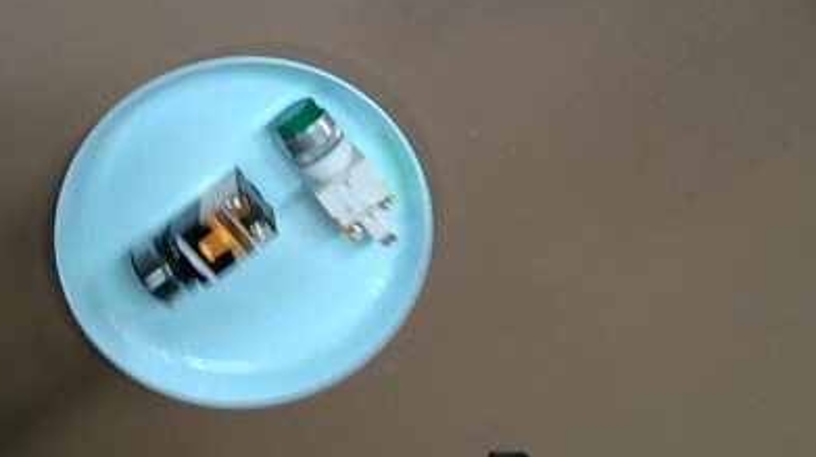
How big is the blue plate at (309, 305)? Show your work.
True size: about 18.7 cm
Opposite edges: (55, 232), (430, 232)
Size in the image = 430 - 55 = 375 px
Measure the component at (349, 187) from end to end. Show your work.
True size: about 8.1 cm
Opposite edges: (289, 107), (390, 242)
Size in the image = sqrt((390 - 289)^2 + (242 - 107)^2) = 169 px
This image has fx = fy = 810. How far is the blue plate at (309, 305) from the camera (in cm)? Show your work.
Distance from the camera = focal length * true size / size in the image = 810 * 18.7 / 375 = 40.4 cm
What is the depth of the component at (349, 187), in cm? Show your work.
Distance from the camera = focal length * true size / size in the image = 810 * 8.1 / 169 = 38.8 cm
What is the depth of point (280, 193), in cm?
41.2
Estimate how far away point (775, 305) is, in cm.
48.1
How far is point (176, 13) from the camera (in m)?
0.379
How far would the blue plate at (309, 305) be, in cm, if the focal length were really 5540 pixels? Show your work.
Distance from the camera = focal length * true size / size in the image = 5540 * 18.7 / 375 = 276.3 cm
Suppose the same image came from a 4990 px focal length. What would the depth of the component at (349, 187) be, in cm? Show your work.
Distance from the camera = focal length * true size / size in the image = 4990 * 8.1 / 169 = 239.2 cm
